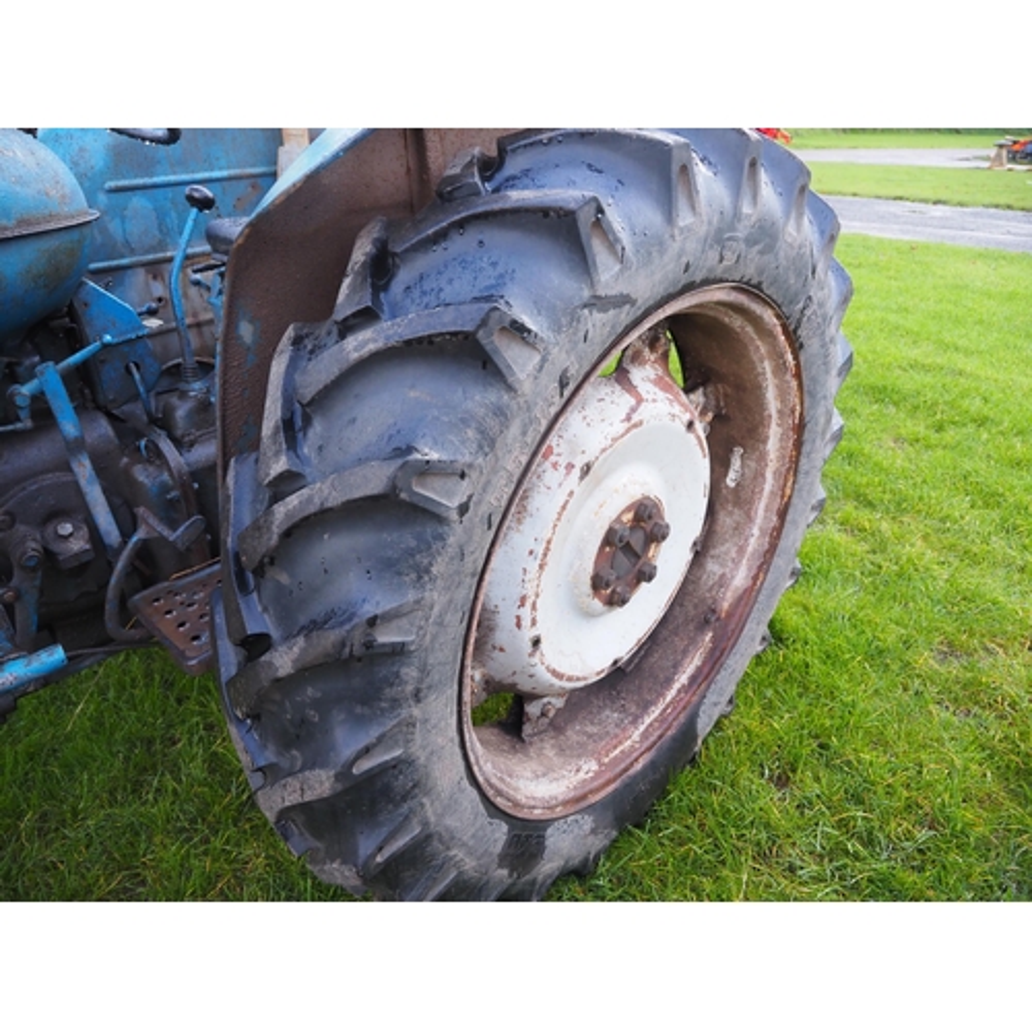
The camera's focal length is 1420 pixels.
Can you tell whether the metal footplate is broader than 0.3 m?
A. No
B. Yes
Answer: A
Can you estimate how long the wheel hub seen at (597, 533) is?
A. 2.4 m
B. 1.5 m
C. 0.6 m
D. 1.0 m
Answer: C
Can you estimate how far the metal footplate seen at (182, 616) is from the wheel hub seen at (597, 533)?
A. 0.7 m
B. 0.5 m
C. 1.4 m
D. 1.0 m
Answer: A
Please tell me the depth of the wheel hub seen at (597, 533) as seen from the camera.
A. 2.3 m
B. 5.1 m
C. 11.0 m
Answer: A
